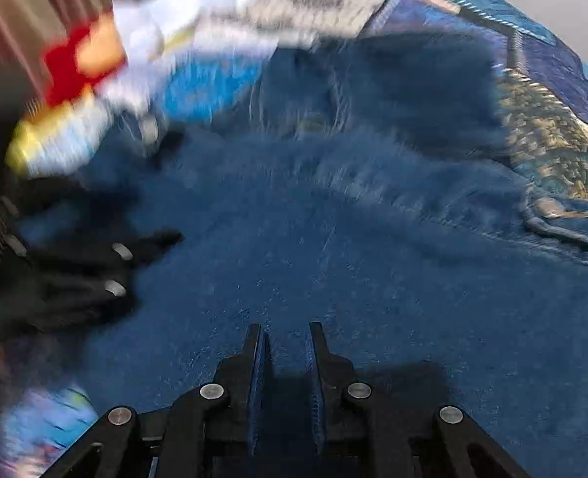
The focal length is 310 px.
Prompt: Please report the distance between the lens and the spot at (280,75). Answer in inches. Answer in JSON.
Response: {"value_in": 8.3}

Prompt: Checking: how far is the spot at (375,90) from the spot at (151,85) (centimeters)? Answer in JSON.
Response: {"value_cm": 26.0}

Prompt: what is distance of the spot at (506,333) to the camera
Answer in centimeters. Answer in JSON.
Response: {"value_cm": 9.4}

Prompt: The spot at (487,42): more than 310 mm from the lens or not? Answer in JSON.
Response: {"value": false}

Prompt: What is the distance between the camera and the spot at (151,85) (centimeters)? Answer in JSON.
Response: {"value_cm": 29.2}

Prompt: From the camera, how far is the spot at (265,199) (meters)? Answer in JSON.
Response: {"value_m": 0.164}

